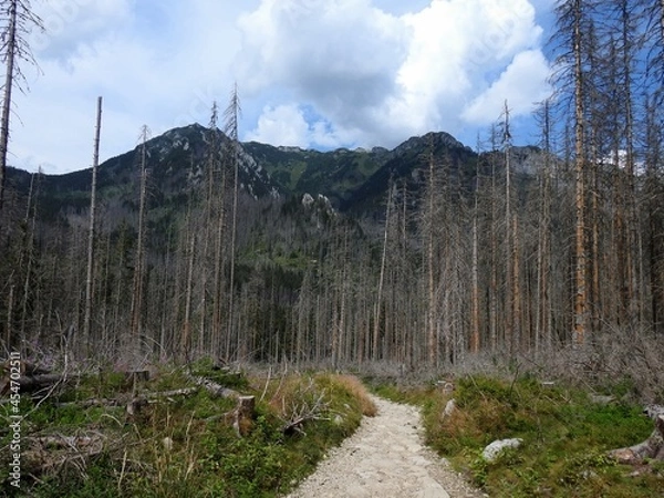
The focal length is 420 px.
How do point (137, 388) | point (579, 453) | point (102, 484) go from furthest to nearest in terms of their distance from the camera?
1. point (137, 388)
2. point (579, 453)
3. point (102, 484)

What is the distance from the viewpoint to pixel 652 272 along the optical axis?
19562mm

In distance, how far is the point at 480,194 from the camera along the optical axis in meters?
28.7

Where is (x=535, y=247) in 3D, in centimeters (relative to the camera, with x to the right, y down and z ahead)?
(1864, -15, 3897)

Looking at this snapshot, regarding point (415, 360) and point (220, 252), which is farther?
point (415, 360)

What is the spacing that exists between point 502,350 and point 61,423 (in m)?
16.0

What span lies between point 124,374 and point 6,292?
93.7 feet

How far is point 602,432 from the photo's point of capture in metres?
6.54

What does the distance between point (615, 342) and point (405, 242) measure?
75.6 ft

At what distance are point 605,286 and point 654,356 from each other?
19.2 m

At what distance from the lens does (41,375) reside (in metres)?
8.15

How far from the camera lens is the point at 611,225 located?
2267 centimetres

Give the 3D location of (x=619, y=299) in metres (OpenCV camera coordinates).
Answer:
(11.58, 2.03, 17.12)

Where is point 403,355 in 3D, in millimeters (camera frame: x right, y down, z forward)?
(6325, 9464, 37625)

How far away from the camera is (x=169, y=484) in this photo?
5.06m

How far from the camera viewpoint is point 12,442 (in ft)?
15.4

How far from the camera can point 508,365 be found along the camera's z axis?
1328 cm

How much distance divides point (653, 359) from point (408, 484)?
500 centimetres

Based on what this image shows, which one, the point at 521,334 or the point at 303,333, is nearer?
the point at 521,334

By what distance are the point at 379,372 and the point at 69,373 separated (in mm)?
22306

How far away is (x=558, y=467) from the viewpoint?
5.77 metres

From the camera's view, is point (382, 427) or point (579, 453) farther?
point (382, 427)

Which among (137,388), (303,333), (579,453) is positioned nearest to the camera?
(579,453)
